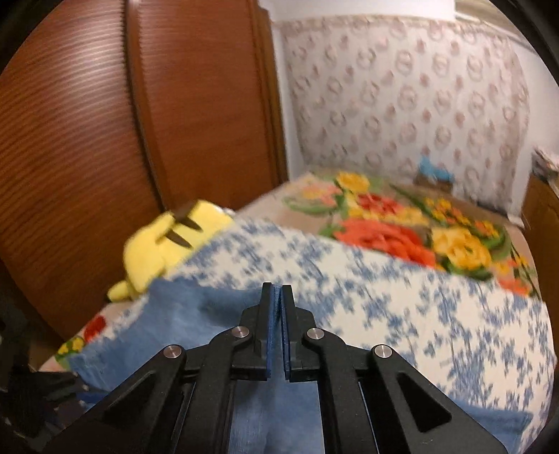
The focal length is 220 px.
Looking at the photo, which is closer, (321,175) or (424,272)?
(424,272)

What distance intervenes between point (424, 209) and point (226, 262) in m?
1.020

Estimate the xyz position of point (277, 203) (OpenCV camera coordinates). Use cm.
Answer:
(-0.9, -10.7, 99.9)

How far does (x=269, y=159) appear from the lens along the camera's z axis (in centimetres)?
123.7

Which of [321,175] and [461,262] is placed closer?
[461,262]

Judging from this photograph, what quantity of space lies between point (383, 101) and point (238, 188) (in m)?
1.447

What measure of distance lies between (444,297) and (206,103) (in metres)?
0.991

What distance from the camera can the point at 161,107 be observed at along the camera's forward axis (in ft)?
2.065

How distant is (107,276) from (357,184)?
1306 mm

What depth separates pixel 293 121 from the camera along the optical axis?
205.4cm

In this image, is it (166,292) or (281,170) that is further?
(281,170)

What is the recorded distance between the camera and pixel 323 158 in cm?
209.7

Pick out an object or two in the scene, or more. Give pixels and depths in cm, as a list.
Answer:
- bed (405,298): 25.0 cm

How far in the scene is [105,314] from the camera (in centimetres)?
51.1

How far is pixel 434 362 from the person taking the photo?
0.166 metres

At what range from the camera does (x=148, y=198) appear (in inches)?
28.73

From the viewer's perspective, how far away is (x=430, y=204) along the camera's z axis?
96.4cm

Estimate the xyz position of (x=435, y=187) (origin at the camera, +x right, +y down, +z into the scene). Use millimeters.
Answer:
(1187, -307, 1347)
